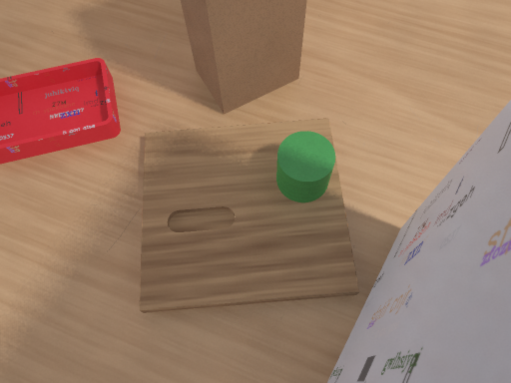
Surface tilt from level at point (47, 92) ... 1 degree
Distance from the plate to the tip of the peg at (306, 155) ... 3.0 centimetres
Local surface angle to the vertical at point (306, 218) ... 90 degrees
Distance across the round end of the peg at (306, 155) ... 3.3 centimetres
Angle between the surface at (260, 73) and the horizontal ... 90 degrees
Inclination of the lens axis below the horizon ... 66 degrees
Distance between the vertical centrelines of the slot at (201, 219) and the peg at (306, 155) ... 6.8 centimetres
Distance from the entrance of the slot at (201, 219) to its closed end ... 0.5 centimetres
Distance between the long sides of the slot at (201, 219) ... 1.4 centimetres
